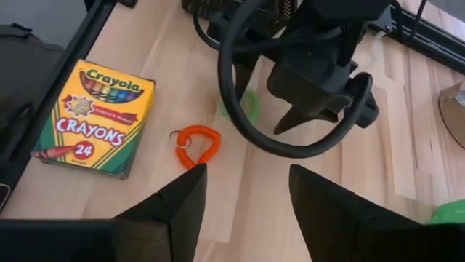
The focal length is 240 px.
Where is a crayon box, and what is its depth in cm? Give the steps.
Pixel: (94, 116)
Opposite edges: (79, 166), (111, 69)
Size in the image = √((111 − 79)² + (166 − 69)²) = 102 px
Real size ≈ 9.6 cm
Distance from the camera = focal length × real size ÷ size in the image = 240 × 9.6 ÷ 102 = 22.6 cm
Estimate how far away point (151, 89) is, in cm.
23.6
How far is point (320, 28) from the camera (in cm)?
18.2
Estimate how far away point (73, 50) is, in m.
0.247
